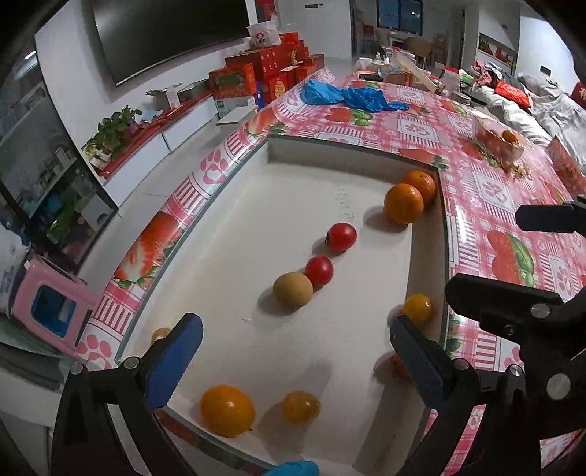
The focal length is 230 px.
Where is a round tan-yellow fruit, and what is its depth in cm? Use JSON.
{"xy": [292, 288], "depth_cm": 15.2}
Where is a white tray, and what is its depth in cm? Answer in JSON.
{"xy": [269, 220], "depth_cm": 21.8}
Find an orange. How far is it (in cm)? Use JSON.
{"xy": [229, 413], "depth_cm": 10.1}
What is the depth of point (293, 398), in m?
0.115
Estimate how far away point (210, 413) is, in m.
0.100
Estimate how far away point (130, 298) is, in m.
0.167
